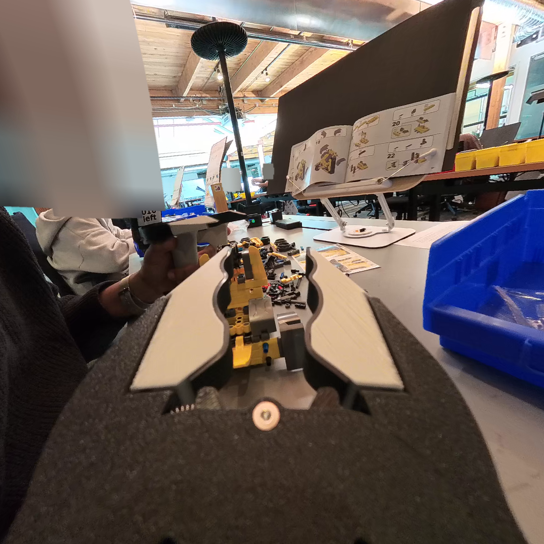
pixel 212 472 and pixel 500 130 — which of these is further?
pixel 500 130

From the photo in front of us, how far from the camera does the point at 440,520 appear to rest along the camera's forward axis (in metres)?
0.039

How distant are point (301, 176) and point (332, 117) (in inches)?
5.64

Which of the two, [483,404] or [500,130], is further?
[500,130]

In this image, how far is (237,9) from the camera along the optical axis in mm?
2277

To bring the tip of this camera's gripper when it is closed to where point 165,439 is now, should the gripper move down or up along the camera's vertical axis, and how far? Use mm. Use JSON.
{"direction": "down", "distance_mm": 50}

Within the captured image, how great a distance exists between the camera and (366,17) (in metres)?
2.963

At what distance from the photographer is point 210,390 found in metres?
0.060

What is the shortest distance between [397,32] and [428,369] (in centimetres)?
63.5

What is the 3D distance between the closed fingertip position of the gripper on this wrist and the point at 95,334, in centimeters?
37.7

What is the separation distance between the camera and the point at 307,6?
8.311ft

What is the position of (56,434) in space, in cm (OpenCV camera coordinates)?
(-5.0, 3.7, 5.2)

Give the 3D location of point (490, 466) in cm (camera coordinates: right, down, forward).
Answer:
(4.6, 4.1, 4.8)

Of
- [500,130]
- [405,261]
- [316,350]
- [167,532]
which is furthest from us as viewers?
[500,130]

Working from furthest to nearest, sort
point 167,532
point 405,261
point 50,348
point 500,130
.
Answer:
point 500,130
point 405,261
point 50,348
point 167,532

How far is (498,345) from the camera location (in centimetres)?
16.5

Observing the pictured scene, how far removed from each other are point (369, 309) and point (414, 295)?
27.2 centimetres

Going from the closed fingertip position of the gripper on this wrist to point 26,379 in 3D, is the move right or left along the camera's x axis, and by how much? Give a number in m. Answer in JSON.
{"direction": "left", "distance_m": 0.198}

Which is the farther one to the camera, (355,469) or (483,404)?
(483,404)

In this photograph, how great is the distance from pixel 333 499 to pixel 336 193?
21.67 inches

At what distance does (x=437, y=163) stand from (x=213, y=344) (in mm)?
488

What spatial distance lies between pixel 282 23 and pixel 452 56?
128.48 inches

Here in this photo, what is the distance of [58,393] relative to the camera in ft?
0.671

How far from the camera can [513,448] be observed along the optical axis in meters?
0.139

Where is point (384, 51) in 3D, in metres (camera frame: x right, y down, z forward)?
(0.221, -0.434, 0.450)

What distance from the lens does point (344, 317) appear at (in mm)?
84

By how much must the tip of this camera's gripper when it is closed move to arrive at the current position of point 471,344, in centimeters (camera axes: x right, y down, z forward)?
(15.7, 7.2, 2.7)
